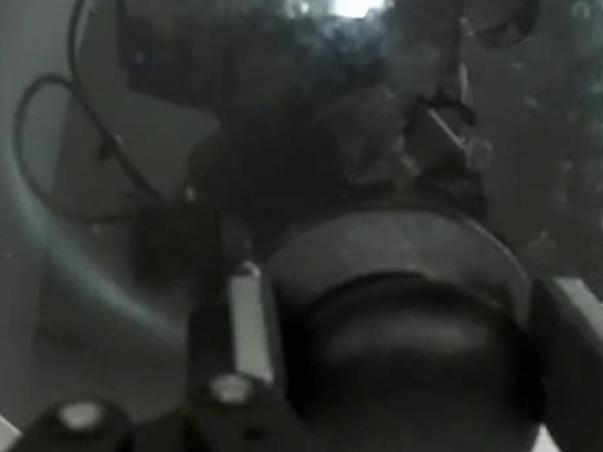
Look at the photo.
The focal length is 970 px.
Prompt: how far the spot at pixel x=124, y=262 from the spot at pixel x=76, y=194
Give it in inches.
Response: 0.7 inches

Prompt: how far the spot at pixel x=3, y=41 from the spot at pixel x=123, y=98
1: 3.7 inches
2: 7.0 inches
3: 2.0 inches
4: 1.1 inches
Response: 4

Prompt: how far the spot at pixel x=294, y=159 from the spot at pixel x=495, y=52
1: 1.9 inches
2: 3.3 inches
Response: 1

Prompt: Determine whether the spot at pixel x=3, y=41 is located at a distance greater than 4 inches from the camera.
1: No
2: Yes
Response: 2

Prompt: Which of the spot at pixel x=480, y=440 and the spot at pixel x=294, y=159 is at the greater distance from the camera?
1: the spot at pixel x=294, y=159
2: the spot at pixel x=480, y=440
Response: 1

Prompt: Camera-to-spot at pixel x=76, y=194 range?
1: 8.0 inches
2: 5.7 inches
3: 16.1 inches
4: 11.4 inches
Response: 1

Prompt: For this image, determine the depth of the spot at pixel x=123, y=98.
1: 16.3 inches
2: 33.7 inches
3: 7.9 inches
Response: 3

Prompt: does the spot at pixel x=495, y=52 sit further than 5 inches away from the lens
1: Yes
2: No
Response: 1

